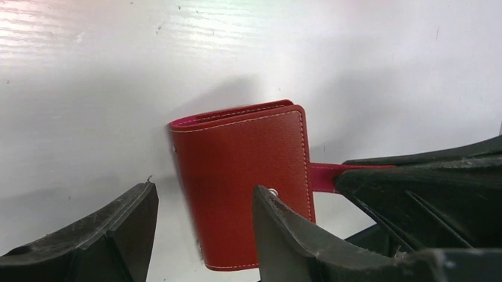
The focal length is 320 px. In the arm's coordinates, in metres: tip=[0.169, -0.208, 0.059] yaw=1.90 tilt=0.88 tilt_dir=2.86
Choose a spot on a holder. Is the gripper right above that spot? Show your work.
Holder: at (243, 184)
Going straight down, the gripper lands at: (155, 167)
Error right in the image ≈ 0.028 m
Error up in the image ≈ -0.003 m
Image right, in the arm's axes = (cos(yaw), sin(yaw)) = (cos(1.90), sin(1.90)) = (-0.323, 0.946)
Image up, in the arm's axes = (-sin(yaw), cos(yaw)) = (-0.946, -0.323)
Move = error right × image right + error up × image up = 0.028 × (-0.323, 0.946) + (-0.003) × (-0.946, -0.323) = (-0.006, 0.027) m
Goal = tip + move = (0.169, -0.208) + (-0.006, 0.027) = (0.163, -0.181) m
Length of the move = √((-0.006)² + 0.027²) = 0.028 m
Lined up (within 0.02 m)? 0.028 ≥ 0.02, so no
